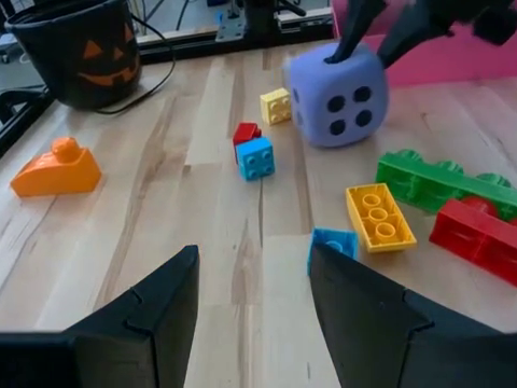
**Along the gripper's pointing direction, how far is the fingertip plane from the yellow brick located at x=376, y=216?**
About 14.8 cm, forward only.

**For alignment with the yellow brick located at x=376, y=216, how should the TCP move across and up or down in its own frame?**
The gripper should go 10.4 cm to the right and 4.8 cm down.

